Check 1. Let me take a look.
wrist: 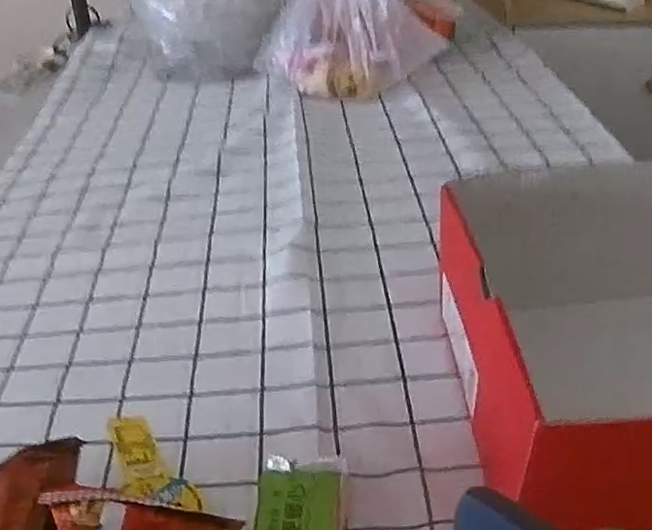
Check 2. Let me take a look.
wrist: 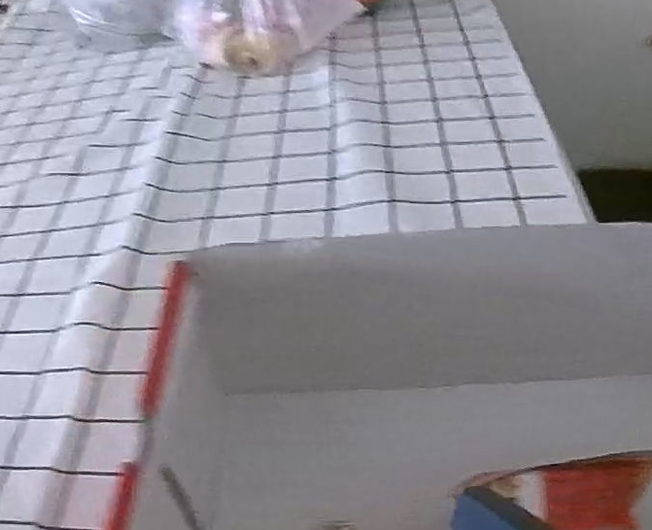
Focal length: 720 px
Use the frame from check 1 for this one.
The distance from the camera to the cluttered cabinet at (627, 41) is 1.027 meters.
